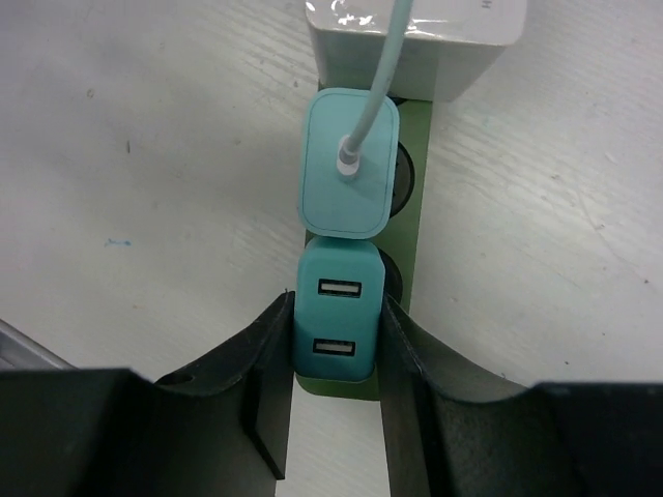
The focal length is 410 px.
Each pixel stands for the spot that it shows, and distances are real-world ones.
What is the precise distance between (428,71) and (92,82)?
18.3 centimetres

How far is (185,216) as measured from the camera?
21.3 centimetres

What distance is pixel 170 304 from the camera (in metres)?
0.222

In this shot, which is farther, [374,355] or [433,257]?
[433,257]

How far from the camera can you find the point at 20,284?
23.6 cm

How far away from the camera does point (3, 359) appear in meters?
0.244

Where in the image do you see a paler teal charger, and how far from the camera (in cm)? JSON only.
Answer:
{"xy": [350, 164], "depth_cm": 11.6}

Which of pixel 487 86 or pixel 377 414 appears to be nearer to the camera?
pixel 487 86

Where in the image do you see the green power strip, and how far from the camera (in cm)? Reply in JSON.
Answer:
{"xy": [414, 233], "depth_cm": 16.5}

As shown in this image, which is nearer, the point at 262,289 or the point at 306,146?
the point at 306,146

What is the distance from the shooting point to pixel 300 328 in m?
0.123

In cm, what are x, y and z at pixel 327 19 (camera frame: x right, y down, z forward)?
(-0.3, -6.0, 10.2)

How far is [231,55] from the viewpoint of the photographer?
0.197 metres

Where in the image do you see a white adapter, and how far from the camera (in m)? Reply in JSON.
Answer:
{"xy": [414, 36], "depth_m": 0.103}

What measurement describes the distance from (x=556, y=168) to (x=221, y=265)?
16.9cm

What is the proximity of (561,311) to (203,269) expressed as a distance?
0.179 m

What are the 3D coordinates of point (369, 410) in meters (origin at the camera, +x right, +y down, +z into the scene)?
(0.015, 0.081, 0.211)

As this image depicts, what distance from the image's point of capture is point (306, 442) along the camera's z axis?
220 millimetres

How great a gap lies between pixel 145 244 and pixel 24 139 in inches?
3.58

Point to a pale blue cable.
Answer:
(375,88)

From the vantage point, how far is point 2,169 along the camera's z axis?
0.227 metres
